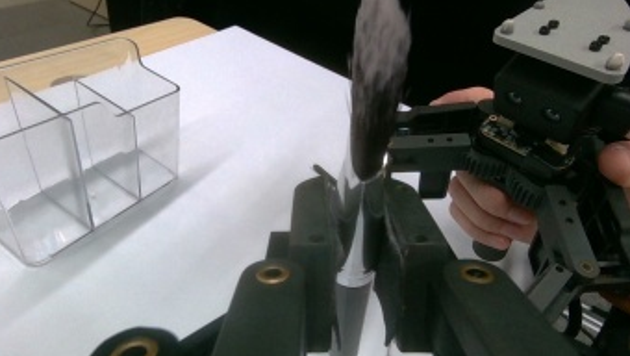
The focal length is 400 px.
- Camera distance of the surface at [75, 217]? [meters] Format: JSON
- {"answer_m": 0.259}
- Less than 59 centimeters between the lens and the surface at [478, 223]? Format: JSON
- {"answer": true}
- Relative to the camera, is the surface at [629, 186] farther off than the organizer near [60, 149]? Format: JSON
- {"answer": false}
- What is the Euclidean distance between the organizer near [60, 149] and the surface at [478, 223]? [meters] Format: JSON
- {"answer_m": 0.245}
